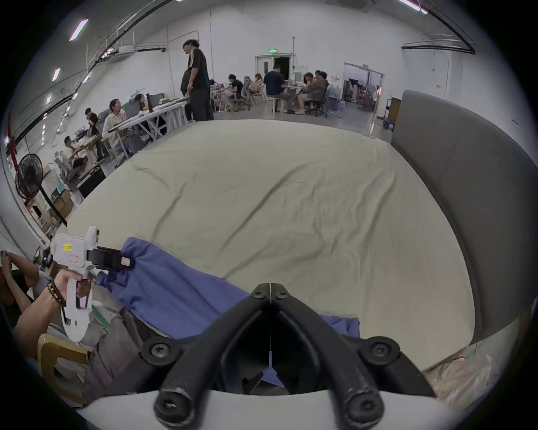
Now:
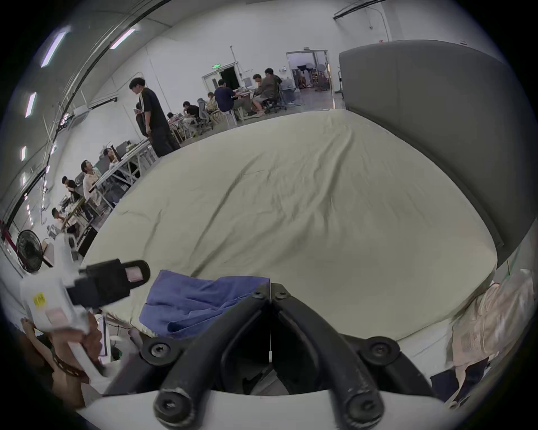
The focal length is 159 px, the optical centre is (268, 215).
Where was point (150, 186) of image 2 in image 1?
[176, 150]
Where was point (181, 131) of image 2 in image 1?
[217, 101]
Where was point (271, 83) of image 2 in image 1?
[322, 86]
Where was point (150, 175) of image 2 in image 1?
[178, 137]
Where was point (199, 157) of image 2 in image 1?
[237, 139]
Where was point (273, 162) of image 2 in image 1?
[319, 178]
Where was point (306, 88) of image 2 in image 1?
[350, 102]
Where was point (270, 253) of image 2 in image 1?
[304, 282]
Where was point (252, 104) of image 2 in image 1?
[296, 99]
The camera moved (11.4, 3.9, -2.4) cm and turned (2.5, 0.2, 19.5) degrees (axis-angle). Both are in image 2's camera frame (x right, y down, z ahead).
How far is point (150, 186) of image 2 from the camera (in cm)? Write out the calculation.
In image 1: (176, 150)
Lens distortion: too large to triangulate
Depth ≈ 85.2 cm
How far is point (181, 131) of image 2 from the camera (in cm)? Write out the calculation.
In image 1: (217, 101)
Lens distortion: too large to triangulate
Depth ≈ 400.0 cm
